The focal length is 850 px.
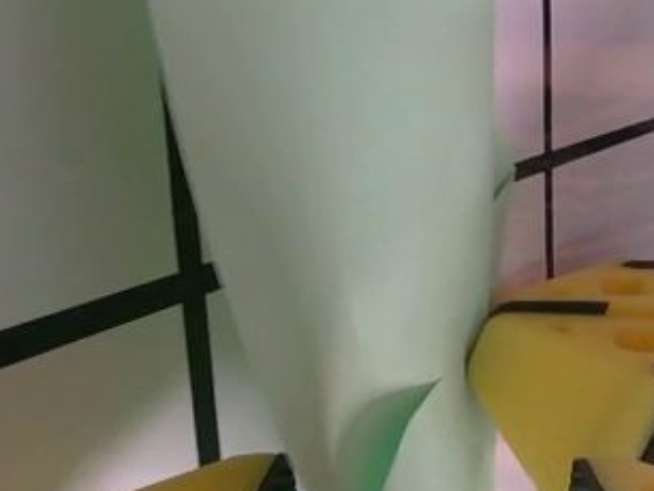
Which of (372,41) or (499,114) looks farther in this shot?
(499,114)

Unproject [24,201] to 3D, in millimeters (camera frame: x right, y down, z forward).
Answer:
(-32, -5, 93)

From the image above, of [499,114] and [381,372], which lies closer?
[381,372]

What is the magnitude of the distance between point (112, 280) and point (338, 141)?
0.042 m

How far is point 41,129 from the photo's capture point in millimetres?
93

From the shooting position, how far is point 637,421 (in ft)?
0.429

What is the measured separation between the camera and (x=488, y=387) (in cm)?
15.7

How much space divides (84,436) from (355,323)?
0.047 m

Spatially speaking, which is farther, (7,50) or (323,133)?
(323,133)

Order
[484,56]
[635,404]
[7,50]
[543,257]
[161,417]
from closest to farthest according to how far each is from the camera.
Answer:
[7,50]
[161,417]
[635,404]
[484,56]
[543,257]

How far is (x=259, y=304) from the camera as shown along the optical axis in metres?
0.120

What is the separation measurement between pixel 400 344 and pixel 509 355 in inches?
0.89

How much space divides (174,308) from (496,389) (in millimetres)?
70

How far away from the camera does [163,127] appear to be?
0.104m

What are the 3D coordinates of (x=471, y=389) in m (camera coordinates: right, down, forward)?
(0.028, 0.028, 0.163)

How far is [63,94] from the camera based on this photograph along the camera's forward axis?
0.308ft

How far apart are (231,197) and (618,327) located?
0.249 ft

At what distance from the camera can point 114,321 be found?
10.3 centimetres

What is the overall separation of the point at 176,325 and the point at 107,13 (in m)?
0.039

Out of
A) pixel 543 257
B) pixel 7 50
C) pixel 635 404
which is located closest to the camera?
pixel 7 50

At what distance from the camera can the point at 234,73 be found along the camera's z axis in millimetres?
111

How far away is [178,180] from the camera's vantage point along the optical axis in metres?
0.107

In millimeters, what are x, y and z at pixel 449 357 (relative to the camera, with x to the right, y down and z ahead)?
(23, 21, 157)
